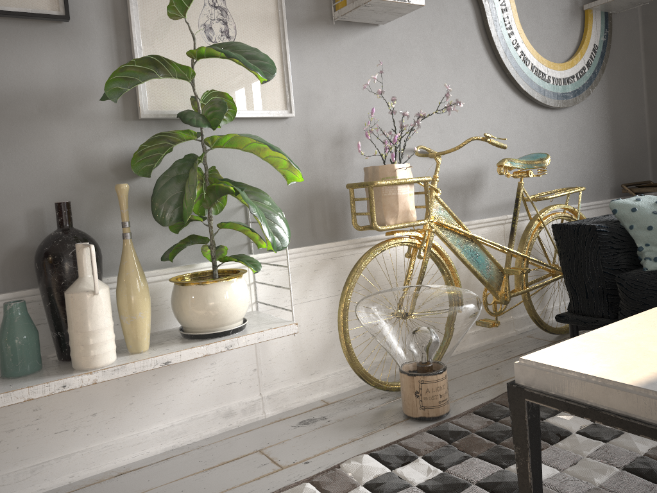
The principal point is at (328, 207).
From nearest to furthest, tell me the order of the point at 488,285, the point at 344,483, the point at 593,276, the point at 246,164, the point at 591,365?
the point at 591,365
the point at 344,483
the point at 246,164
the point at 593,276
the point at 488,285

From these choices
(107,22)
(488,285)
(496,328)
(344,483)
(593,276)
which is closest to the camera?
(344,483)

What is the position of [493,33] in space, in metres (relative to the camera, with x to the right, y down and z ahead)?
(0.80, -0.85, 2.77)

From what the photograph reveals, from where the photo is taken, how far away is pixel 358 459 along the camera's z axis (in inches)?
64.9

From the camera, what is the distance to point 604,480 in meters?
1.43

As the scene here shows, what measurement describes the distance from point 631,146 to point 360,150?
86.2 inches

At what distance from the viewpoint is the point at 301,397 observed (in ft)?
7.09

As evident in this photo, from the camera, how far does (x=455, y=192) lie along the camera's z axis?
2.66 metres

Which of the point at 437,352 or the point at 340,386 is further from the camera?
the point at 340,386

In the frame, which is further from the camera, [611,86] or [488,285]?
[611,86]

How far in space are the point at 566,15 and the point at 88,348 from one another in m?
2.94

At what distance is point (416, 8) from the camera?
222 centimetres

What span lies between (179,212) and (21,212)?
1.56ft

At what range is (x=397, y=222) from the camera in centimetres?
215

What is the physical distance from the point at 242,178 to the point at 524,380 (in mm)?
1358

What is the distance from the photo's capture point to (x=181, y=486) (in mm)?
1622

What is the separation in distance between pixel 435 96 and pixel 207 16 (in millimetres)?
1115

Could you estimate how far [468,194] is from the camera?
106 inches

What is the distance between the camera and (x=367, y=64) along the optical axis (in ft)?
7.82

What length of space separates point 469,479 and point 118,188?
124cm

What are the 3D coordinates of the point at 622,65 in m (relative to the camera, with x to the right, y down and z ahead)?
(1.79, -0.87, 3.46)

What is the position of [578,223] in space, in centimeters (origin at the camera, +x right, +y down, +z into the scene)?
(100, 6, 227)

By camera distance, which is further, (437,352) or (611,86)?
(611,86)
